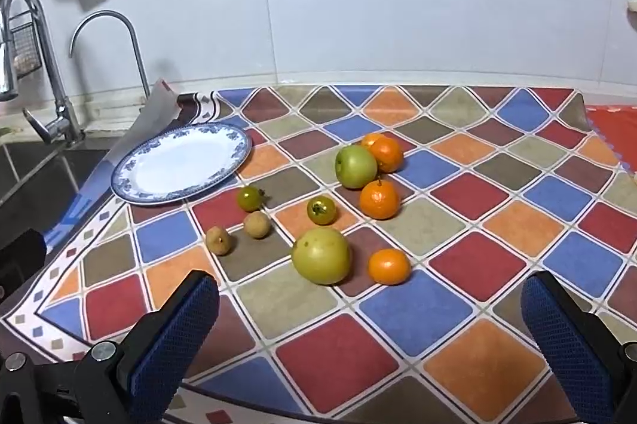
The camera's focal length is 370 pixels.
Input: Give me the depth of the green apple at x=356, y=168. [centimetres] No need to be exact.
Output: Roughly 41 centimetres from the viewpoint.
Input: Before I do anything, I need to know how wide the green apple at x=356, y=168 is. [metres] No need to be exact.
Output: Looks like 0.05 metres.
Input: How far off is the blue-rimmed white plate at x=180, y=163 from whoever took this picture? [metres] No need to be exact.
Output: The camera is 0.49 metres from the blue-rimmed white plate at x=180, y=163.
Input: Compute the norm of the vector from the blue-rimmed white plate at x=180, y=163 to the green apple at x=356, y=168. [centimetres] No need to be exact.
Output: Straight line: 27 centimetres.
